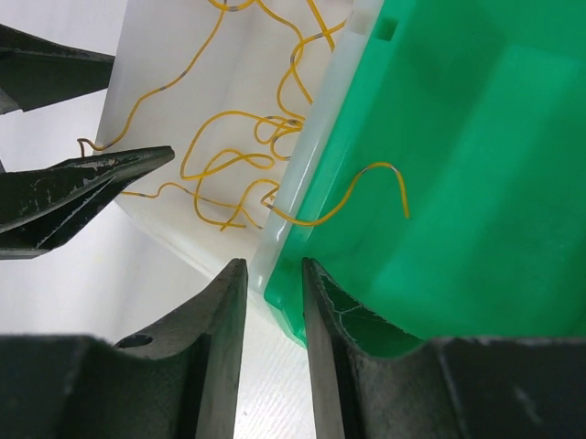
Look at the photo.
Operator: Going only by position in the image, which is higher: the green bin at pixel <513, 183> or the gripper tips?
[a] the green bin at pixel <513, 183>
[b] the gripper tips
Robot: a
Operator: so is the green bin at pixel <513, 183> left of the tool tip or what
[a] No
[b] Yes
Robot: a
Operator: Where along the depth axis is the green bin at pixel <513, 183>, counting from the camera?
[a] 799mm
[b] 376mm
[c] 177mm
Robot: c
